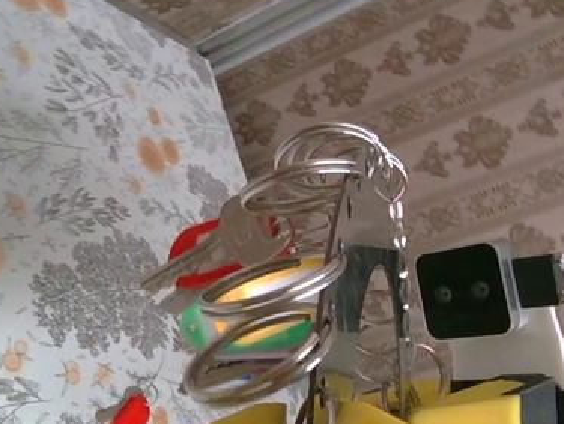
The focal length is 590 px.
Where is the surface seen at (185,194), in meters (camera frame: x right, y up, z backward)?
(-0.099, 0.018, -0.610)

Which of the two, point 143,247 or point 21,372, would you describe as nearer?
point 21,372

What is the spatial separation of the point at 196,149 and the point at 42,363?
35.0 cm

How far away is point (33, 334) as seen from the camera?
36.9 cm

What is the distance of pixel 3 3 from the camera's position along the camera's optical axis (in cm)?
45.7

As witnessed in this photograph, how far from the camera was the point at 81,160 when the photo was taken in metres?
0.476

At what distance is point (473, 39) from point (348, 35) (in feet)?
0.537

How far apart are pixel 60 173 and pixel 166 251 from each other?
130 millimetres

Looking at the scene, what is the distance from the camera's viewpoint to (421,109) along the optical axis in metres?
0.749

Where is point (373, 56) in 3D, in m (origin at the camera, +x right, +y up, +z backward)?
(0.122, 0.206, -0.776)

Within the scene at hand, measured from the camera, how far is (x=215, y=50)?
832 mm

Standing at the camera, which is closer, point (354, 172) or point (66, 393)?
point (354, 172)

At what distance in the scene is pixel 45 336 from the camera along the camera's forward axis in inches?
14.84

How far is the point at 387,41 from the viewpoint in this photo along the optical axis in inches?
30.33

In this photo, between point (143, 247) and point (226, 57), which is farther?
point (226, 57)

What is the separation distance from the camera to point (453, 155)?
73.1 centimetres

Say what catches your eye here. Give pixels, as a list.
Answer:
- keyring (306, 181)

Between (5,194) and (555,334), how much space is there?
0.337 meters
